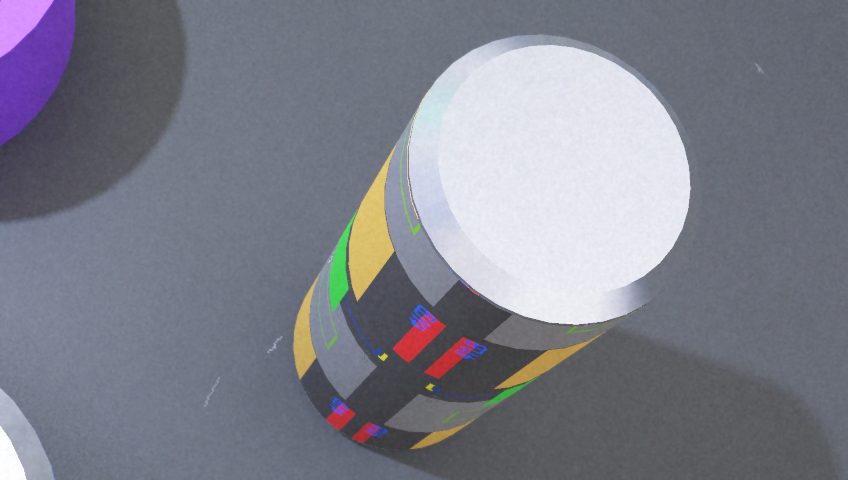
Input: Give me the difference in range between the spot at pixel [16, 349] and the spot at pixel [436, 186], the first being farther. Use a full sentence.
Output: The spot at pixel [16, 349] is more remote from the camera than the spot at pixel [436, 186] by 0.11 metres.
Input: Give me the difference in range between the spot at pixel [530, 390] and the spot at pixel [617, 254], the first being farther. Use a full sentence.
Output: The spot at pixel [530, 390] is more remote from the camera than the spot at pixel [617, 254] by 0.13 metres.
Input: Give me the difference in range between the spot at pixel [14, 12] and the spot at pixel [550, 280], the first being farther. Use a full sentence.
Output: The spot at pixel [14, 12] is more remote from the camera than the spot at pixel [550, 280] by 0.08 metres.
Input: Give me the difference in range between the spot at pixel [656, 345] and the can @ [497, 240], the first being farther. Use a full sentence.
Output: The spot at pixel [656, 345] is more remote from the camera than the can @ [497, 240] by 0.15 metres.
Input: How far would I have to move to get from the can @ [497, 240] to the spot at pixel [16, 349] in a straight line? Use a full sentence.
Output: Taking depth into account, the can @ [497, 240] and the spot at pixel [16, 349] are 0.16 metres apart.
Input: How far are the spot at pixel [530, 390] and the spot at pixel [617, 254] from each other? Use a full sentence.
Output: Taking depth into account, the spot at pixel [530, 390] and the spot at pixel [617, 254] are 0.14 metres apart.
